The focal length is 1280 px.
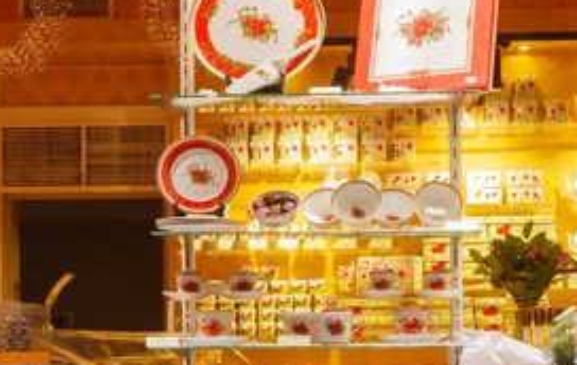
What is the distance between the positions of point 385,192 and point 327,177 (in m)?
3.28

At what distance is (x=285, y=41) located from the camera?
353cm

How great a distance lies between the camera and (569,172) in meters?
6.82

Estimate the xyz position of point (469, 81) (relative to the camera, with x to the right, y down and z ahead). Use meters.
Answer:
(0.46, -0.26, 3.25)

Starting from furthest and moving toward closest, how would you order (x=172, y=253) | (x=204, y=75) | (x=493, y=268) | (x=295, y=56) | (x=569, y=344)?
(x=172, y=253)
(x=493, y=268)
(x=204, y=75)
(x=295, y=56)
(x=569, y=344)

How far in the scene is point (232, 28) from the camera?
3515mm

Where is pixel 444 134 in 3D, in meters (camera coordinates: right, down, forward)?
(0.82, -0.25, 6.71)

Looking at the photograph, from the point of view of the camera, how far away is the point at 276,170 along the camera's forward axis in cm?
664

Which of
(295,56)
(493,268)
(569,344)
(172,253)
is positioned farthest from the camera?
(172,253)

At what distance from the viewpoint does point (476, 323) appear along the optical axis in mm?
6321

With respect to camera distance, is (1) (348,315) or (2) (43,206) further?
(2) (43,206)

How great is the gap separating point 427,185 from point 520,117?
3.56 m

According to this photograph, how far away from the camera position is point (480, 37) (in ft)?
10.7

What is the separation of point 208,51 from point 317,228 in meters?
0.57

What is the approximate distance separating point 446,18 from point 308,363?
7.68 feet

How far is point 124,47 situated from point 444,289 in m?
3.83

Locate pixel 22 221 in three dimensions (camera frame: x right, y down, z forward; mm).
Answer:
(-1469, 219, 7126)

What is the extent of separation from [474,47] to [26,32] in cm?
385

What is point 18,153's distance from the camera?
711 cm

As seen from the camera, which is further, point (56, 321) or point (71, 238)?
point (71, 238)

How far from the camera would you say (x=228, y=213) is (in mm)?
3728

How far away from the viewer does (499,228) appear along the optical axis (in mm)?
6801

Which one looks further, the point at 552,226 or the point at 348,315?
the point at 552,226
